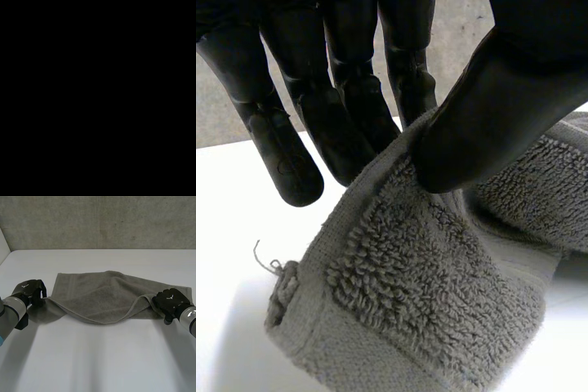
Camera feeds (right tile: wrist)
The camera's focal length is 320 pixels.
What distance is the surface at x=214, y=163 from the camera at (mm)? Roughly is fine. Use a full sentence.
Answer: The distance from the camera to the surface at x=214, y=163 is 502 millimetres.
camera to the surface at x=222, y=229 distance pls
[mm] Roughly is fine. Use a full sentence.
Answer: The range from the camera to the surface at x=222, y=229 is 310 millimetres.
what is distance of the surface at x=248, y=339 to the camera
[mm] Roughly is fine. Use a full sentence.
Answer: The surface at x=248, y=339 has a depth from the camera of 192 millimetres.
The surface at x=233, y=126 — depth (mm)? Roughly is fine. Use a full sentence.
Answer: In this image, the depth of the surface at x=233, y=126 is roughly 593 millimetres.
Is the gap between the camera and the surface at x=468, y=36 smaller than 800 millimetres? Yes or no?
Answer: Yes.
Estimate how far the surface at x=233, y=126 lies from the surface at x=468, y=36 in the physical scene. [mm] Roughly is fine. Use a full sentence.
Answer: The vector from the surface at x=468, y=36 to the surface at x=233, y=126 has a length of 486 millimetres.
